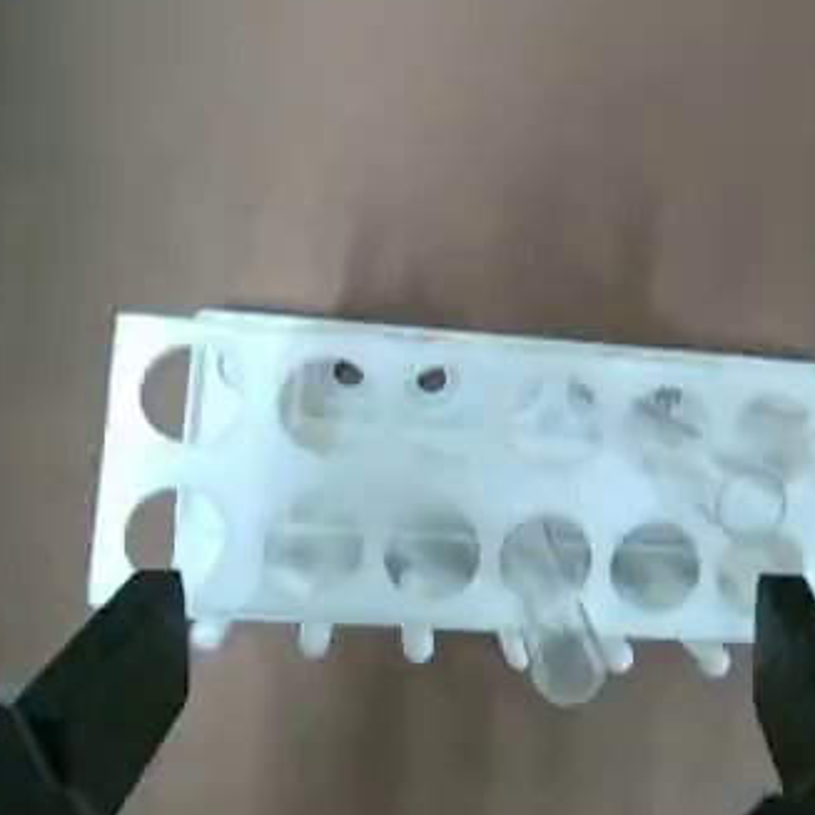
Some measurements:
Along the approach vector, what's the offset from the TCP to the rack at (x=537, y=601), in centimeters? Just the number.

8.0

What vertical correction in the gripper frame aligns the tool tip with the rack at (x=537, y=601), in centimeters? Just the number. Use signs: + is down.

4.0

